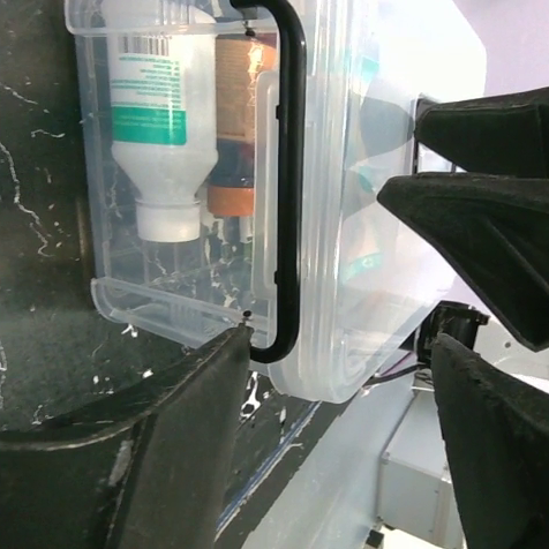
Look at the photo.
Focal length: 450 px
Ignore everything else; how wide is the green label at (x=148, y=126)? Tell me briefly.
I'd put it at 1.4 cm.
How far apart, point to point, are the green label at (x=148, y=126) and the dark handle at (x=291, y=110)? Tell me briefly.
Estimated: 9.5 cm.
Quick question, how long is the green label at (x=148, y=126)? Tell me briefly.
3.0 cm.
